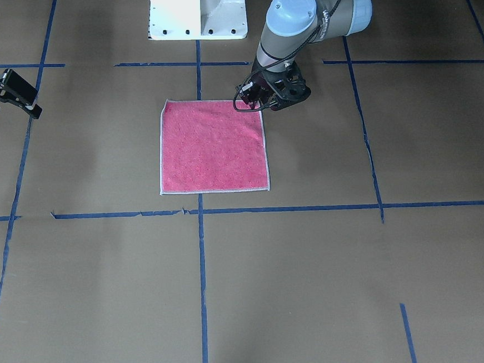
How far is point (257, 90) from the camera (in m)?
0.851
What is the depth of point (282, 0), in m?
0.627
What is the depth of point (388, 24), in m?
1.079
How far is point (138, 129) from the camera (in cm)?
91.6
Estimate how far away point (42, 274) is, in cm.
76.8
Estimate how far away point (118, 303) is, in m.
0.752
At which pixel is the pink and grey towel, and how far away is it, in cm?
(206, 146), 89.4 cm
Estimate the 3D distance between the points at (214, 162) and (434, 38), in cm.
72.5
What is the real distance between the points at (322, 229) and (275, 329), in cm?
22.9
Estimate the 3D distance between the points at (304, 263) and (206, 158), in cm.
31.5
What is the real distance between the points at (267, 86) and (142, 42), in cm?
41.0
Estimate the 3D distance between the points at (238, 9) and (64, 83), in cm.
50.4
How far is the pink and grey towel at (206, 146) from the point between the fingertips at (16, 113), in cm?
39.3
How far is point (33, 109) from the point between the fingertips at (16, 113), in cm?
6.1
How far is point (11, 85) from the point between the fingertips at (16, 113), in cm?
11.3
